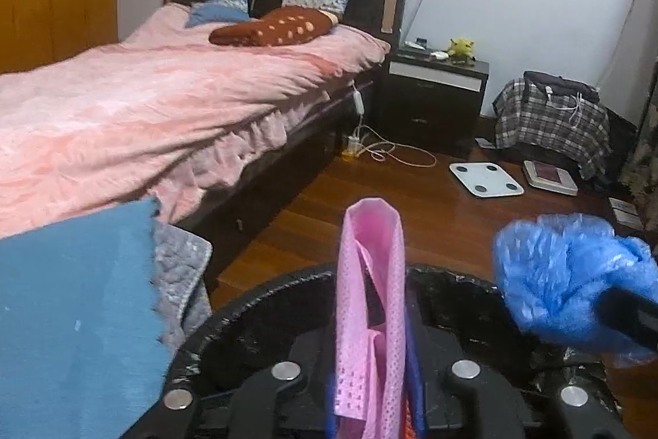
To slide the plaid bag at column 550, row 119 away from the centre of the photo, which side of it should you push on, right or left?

left

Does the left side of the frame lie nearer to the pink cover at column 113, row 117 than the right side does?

yes

